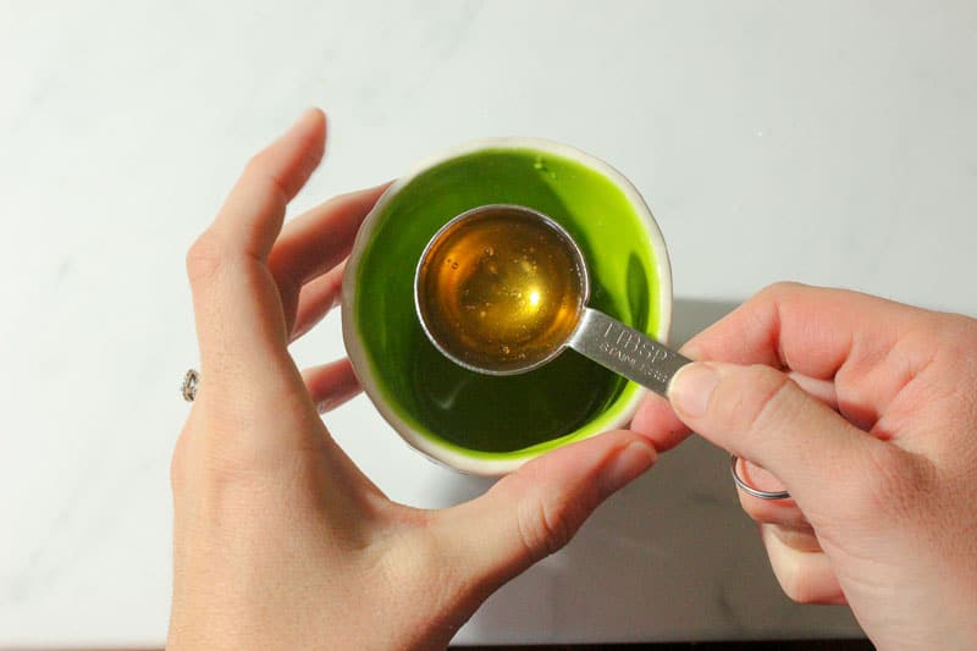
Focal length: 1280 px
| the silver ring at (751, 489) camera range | 13.1 inches |
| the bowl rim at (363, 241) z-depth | 12.7 inches |
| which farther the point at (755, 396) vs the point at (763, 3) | The point at (763, 3) |
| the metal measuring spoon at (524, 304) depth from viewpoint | 14.0 inches |
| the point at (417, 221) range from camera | 13.4 inches |
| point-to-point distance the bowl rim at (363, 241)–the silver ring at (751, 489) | 4.7 inches |
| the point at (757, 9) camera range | 15.6 inches |
